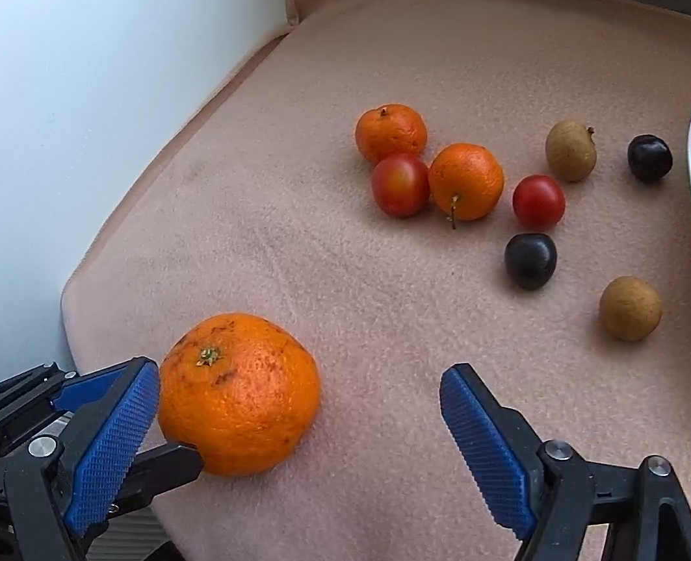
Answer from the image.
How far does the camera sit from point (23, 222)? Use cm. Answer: approximately 26.2 cm
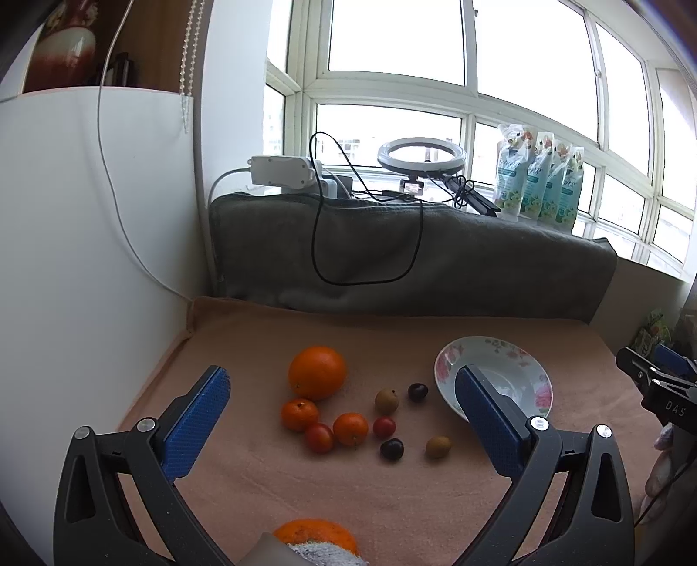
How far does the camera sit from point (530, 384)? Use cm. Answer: approximately 29.3 cm
